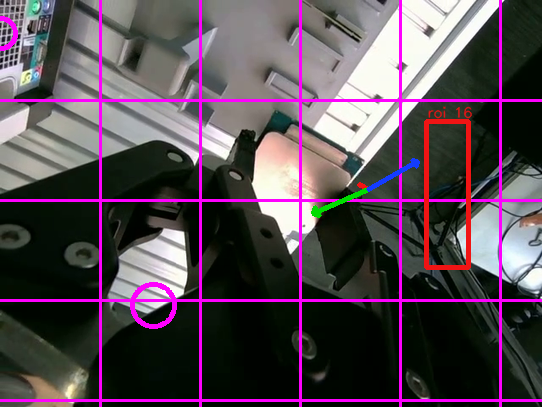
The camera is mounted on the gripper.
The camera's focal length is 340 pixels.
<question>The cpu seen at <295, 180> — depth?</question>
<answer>145 millimetres</answer>
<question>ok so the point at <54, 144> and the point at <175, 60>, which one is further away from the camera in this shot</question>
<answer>the point at <54, 144></answer>
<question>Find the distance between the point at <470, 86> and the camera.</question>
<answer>1140 millimetres</answer>
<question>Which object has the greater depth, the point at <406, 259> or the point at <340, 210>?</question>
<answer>the point at <406, 259></answer>
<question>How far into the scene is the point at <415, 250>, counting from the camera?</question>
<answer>1580 millimetres</answer>
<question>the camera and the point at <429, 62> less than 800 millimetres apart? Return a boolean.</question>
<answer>true</answer>
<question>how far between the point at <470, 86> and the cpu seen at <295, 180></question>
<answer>1264 millimetres</answer>
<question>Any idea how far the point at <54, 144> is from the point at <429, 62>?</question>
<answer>447 millimetres</answer>
